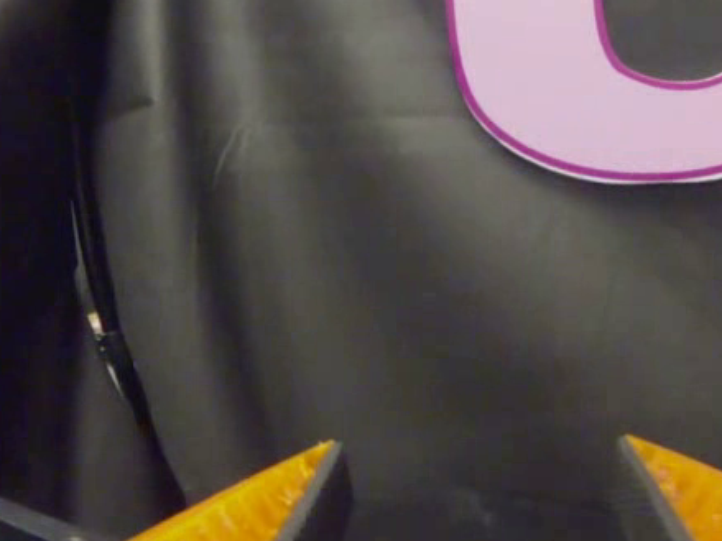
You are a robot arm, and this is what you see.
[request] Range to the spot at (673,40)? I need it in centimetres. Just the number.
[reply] 17
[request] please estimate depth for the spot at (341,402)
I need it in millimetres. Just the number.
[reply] 271
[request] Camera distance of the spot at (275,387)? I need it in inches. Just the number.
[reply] 11
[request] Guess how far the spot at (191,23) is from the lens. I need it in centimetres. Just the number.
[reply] 25
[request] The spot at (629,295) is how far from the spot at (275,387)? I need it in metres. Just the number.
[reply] 0.19
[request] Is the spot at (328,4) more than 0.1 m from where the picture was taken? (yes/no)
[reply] Yes.
